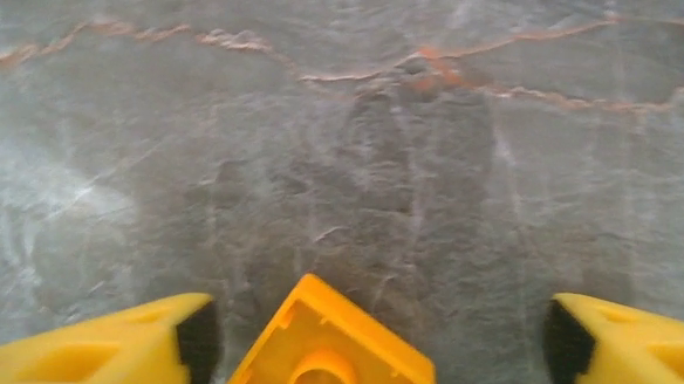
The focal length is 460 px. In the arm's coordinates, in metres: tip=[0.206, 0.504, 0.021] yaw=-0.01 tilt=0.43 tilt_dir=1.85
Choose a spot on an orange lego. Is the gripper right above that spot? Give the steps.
Orange lego: at (323, 367)
Going straight down, the gripper lands at: (381, 315)
Error right in the image ~ -0.008 m
Error up in the image ~ -0.004 m
Image right, in the arm's axes = (cos(yaw), sin(yaw)) = (cos(-0.01), sin(-0.01)) = (1.000, -0.010)
Image up, in the arm's axes = (-sin(yaw), cos(yaw)) = (0.010, 1.000)
Move = error right * image right + error up * image up = -0.008 * (1.000, -0.010) + (-0.004) * (0.010, 1.000) = (-0.008, -0.004) m
New position = tip + move = (0.206, 0.504) + (-0.008, -0.004) = (0.198, 0.500) m
Length of the move = sqrt((-0.008)**2 + (-0.004)**2) = 0.009 m
Lined up (within 0.02 m)? 0.009 < 0.02, so yes
